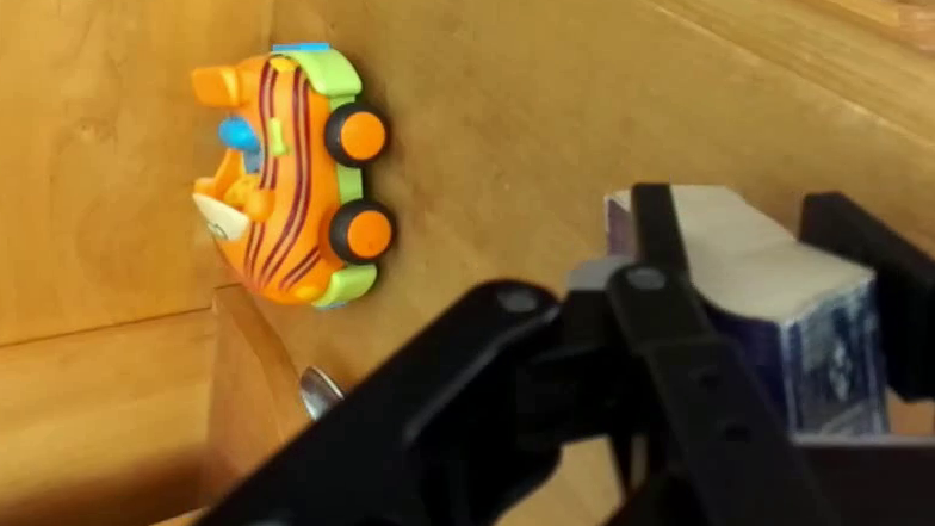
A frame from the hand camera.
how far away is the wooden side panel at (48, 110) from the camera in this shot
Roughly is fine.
0.43 meters

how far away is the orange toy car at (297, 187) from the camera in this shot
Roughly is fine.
0.38 meters

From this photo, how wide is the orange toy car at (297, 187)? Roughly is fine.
0.08 meters

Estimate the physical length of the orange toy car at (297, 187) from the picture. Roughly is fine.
0.12 meters

